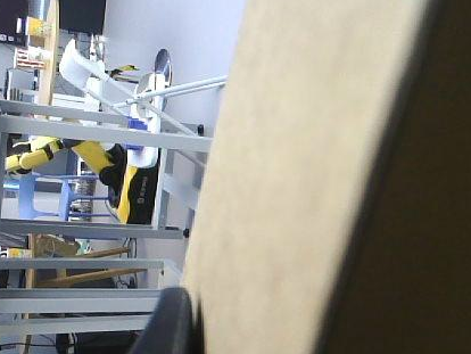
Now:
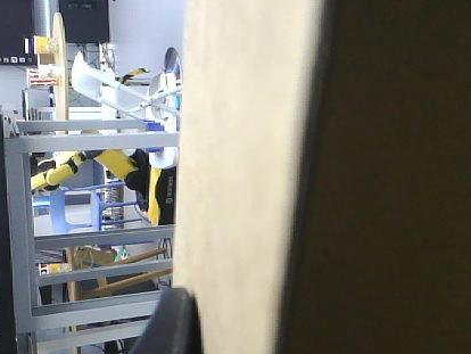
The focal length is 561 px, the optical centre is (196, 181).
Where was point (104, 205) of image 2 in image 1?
[73, 196]
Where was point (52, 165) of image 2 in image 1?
[28, 149]
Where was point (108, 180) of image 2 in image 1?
[81, 172]
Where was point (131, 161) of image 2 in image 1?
[108, 155]
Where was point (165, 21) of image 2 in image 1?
[161, 21]
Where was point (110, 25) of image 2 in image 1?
[106, 18]
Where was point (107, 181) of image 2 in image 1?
[80, 173]
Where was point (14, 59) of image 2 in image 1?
[2, 37]
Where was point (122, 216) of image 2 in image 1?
[90, 210]
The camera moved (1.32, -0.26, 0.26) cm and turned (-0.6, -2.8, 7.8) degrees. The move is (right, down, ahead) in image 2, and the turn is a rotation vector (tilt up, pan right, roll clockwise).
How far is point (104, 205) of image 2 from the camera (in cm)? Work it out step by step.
Match in image 1: (73, 196)
Lens distortion: small
With the camera's turn undone = (73, 196) rotated by (0.6, 2.8, -7.8) degrees = (104, 205)
Shift in x = 104 − 104 = 0 px, too small to triangulate
Depth by eye ≈ 600.2 cm
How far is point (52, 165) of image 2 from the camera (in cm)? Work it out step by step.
Match in image 1: (28, 149)
Lens distortion: small
With the camera's turn undone = (28, 149) rotated by (0.6, 2.8, -7.8) degrees = (54, 165)
Shift in x = 54 − 52 = 2 px, too small to triangulate
Depth by eye ≈ 528.0 cm
